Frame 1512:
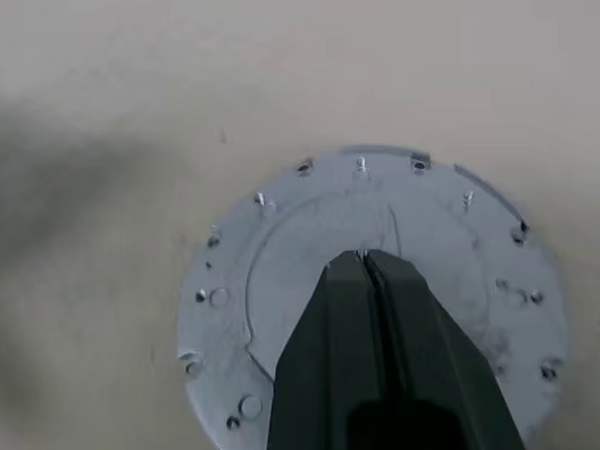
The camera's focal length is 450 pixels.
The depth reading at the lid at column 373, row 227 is 11.6 cm.
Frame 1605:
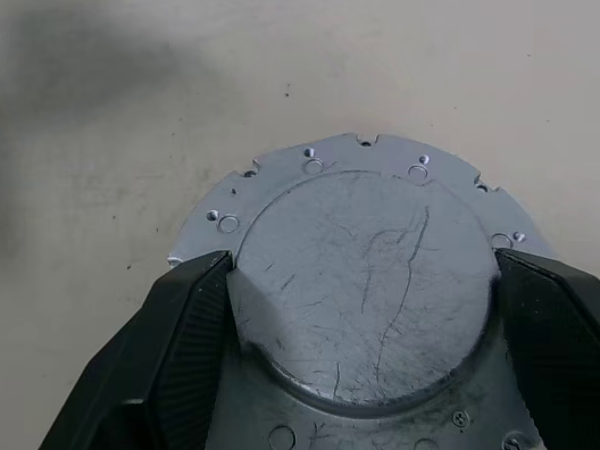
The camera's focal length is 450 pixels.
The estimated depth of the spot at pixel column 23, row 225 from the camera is 14.3 cm.
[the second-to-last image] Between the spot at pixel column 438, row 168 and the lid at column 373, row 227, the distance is 2.6 cm.
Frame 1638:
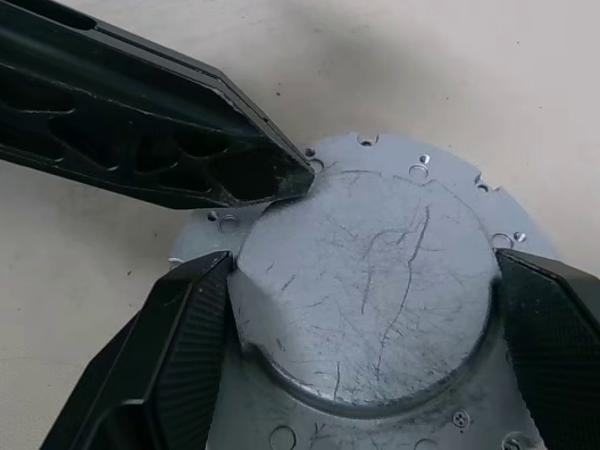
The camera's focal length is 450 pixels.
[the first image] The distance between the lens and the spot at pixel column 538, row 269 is 10.8 cm.
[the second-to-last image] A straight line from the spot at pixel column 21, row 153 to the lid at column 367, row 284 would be 13.1 cm long.
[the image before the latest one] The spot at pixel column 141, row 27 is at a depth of 18.4 cm.
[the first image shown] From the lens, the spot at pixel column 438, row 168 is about 12.3 cm away.
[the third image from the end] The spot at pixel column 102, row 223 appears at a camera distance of 16.8 cm.
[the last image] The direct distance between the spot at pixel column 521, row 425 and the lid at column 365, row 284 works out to 3.8 cm.
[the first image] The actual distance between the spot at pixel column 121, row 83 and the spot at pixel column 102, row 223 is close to 7.5 cm.
